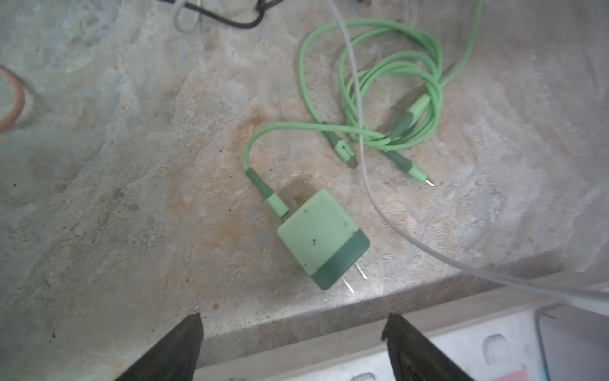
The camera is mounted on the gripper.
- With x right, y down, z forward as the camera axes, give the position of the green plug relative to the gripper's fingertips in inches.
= (0.7, -1.2, 1.3)
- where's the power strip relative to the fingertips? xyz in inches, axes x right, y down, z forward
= (3.9, 1.1, 1.2)
